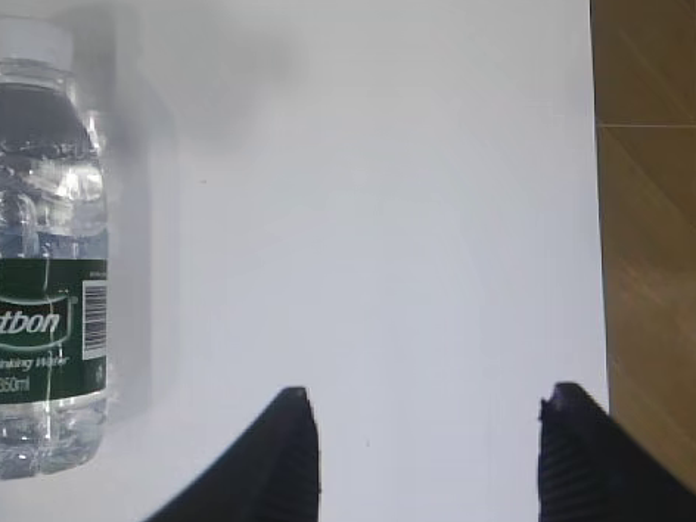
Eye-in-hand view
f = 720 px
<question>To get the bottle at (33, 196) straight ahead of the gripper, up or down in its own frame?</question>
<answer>down</answer>
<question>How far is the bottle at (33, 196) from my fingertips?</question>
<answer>22.2 cm</answer>
